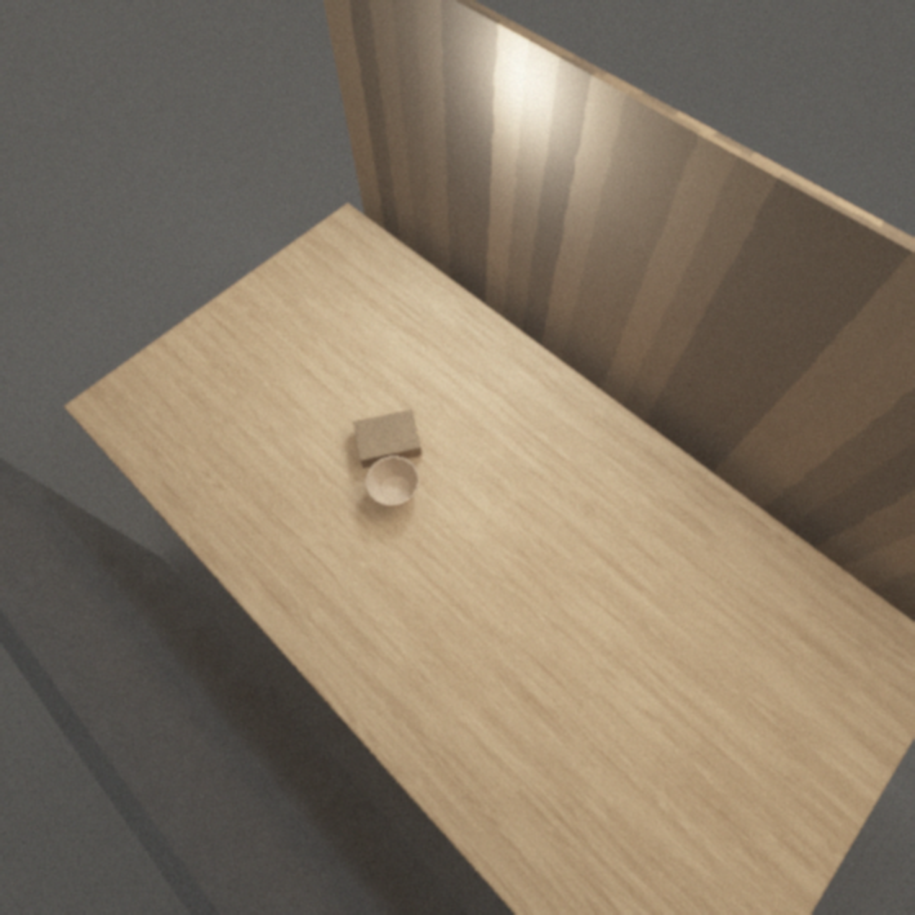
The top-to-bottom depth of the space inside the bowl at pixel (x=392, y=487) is 4.8 centimetres.
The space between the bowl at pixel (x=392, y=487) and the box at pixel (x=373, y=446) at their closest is 1.3 centimetres.
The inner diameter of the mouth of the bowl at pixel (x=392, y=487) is 9.6 centimetres.
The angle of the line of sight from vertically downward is 25°.
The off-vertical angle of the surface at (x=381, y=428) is 90°.
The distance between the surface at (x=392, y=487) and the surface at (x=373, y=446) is 8.9 centimetres.
